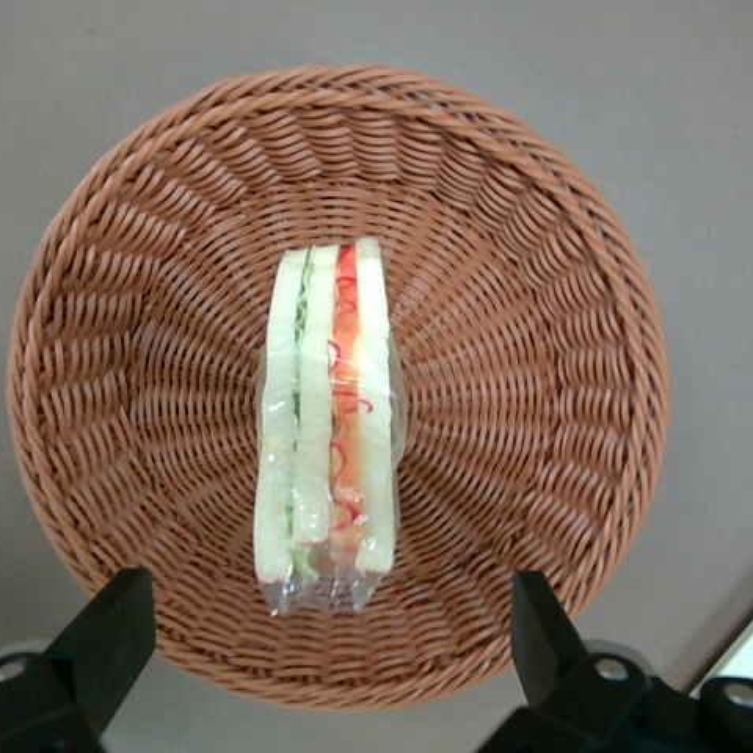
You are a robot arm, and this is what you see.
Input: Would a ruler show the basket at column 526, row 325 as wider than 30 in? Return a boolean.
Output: false
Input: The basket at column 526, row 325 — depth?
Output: 30.4 cm
